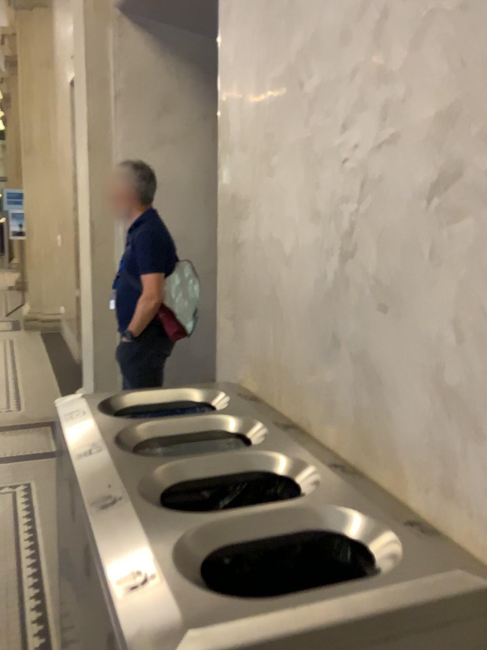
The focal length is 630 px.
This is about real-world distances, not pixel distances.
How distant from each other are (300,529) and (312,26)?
1110 mm

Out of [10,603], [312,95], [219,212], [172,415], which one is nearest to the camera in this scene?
[312,95]

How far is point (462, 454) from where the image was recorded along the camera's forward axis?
41.7 inches

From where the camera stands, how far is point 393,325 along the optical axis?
1236 mm

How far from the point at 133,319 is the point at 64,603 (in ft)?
4.04

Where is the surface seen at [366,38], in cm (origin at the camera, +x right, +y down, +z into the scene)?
(25, -58, 126)

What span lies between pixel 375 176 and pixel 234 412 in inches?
33.9

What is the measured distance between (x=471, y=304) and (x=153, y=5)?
300 centimetres

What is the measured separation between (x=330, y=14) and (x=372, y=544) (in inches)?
43.3

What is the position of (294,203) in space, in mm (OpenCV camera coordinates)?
(130, -311, 1602)

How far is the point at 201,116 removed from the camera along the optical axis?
3829mm

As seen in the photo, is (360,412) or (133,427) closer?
(360,412)

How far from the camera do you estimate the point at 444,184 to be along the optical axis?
3.49ft

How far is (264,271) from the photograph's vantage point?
1810 millimetres

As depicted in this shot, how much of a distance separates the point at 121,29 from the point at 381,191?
3.03m

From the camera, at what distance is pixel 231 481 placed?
4.54 ft

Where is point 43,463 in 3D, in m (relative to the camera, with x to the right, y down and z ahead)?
(-1.23, 0.85, 3.86)

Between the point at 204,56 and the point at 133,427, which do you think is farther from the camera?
the point at 204,56

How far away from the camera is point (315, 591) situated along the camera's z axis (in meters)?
0.93

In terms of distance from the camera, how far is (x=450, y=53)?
103 centimetres

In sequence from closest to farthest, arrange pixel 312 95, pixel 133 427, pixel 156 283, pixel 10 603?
pixel 312 95
pixel 133 427
pixel 10 603
pixel 156 283

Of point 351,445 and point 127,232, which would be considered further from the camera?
point 127,232

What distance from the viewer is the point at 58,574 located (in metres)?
2.73
